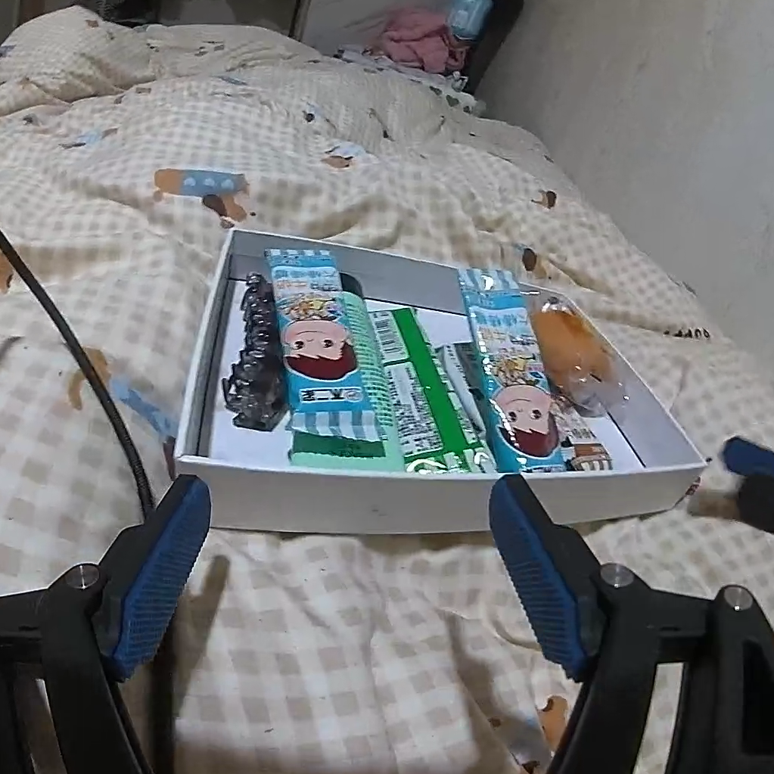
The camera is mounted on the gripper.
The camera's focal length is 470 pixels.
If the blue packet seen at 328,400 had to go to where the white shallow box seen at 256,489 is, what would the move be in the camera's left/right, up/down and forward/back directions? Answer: left by 2.2 cm, down by 2.6 cm, back by 4.5 cm
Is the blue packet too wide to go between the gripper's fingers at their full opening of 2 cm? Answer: yes
